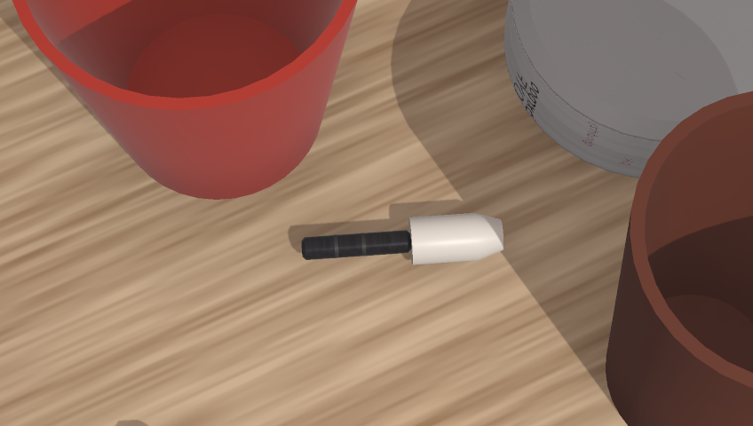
Query: Please report the distance between the lens and the plug at (419, 240).
Result: 423 millimeters.
Query: How far into the scene is the spot at pixel (76, 45), counting from the camera?
Result: 405 millimeters.
Query: Compute the depth of the spot at pixel (730, 99) in camera coordinates.
Result: 334 millimeters.
